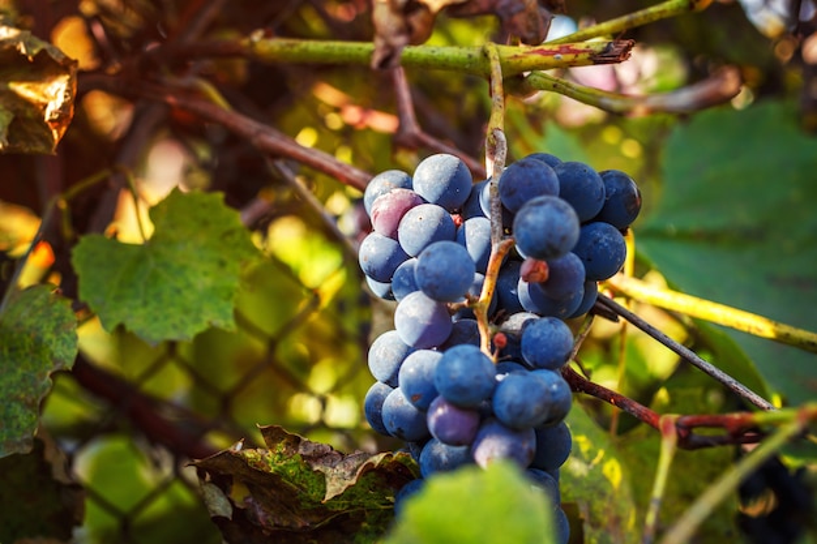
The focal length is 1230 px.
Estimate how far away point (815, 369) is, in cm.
44.9
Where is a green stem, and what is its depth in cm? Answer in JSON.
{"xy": [441, 56], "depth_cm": 35.6}
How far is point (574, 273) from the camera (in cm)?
27.7
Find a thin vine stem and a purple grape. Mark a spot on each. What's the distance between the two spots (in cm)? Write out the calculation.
Thin vine stem: at (688, 355), depth ≈ 31.1 cm
Purple grape: at (503, 444), depth ≈ 26.5 cm
Offset in the image plane ≈ 5.3 cm
Depth offset = 31.1 − 26.5 = 4.6 cm
Distance = √(offset in the image plane² + depth offset²) = √(5.3² + 4.6²) = 7.0 cm
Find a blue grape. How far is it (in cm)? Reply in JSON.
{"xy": [546, 228], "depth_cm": 26.7}
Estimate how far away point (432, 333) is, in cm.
28.0
